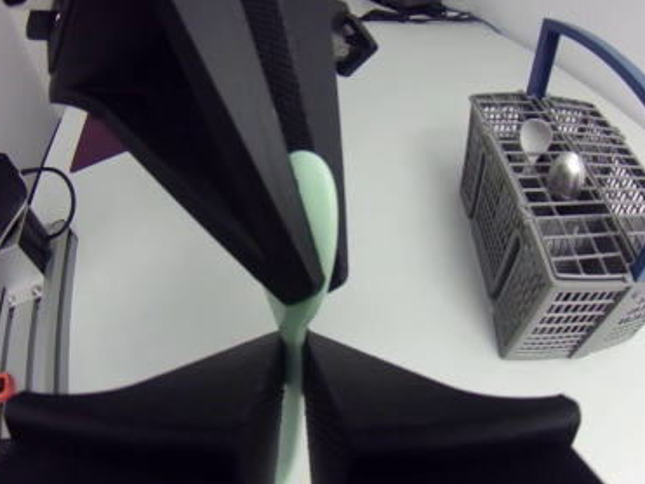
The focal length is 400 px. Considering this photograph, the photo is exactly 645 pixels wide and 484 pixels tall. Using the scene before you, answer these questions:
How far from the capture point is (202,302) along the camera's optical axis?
361 millimetres

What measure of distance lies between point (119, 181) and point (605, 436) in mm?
638

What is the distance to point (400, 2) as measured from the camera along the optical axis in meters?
0.842

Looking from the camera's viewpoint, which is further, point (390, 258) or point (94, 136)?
point (94, 136)

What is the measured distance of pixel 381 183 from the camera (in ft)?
1.462

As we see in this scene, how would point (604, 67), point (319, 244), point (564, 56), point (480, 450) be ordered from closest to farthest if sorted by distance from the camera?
point (480, 450) < point (319, 244) < point (604, 67) < point (564, 56)

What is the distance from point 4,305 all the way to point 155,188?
0.815 ft

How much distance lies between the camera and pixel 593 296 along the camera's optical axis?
21.1 cm

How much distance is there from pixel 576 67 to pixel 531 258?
24.80 inches

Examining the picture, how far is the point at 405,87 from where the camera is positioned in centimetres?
59.2

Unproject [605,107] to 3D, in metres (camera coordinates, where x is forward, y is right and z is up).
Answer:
(0.534, 0.501, 0.231)

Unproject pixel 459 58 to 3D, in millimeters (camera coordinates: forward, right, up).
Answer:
(665, 266, 347)

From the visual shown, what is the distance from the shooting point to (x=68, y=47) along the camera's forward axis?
0.069m

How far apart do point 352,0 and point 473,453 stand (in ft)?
3.874

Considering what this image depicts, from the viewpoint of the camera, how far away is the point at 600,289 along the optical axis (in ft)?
0.650

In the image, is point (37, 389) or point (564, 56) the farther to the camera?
point (564, 56)

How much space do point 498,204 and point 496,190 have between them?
11 millimetres

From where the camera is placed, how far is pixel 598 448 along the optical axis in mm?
226

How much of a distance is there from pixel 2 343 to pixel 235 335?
0.253 metres

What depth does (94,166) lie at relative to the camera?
1.800 feet

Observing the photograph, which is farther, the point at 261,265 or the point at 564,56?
the point at 564,56

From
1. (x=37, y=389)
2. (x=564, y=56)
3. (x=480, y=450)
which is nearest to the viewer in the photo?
(x=480, y=450)

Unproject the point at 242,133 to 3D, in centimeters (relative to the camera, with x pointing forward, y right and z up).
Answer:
(6.2, -1.3, 1.8)
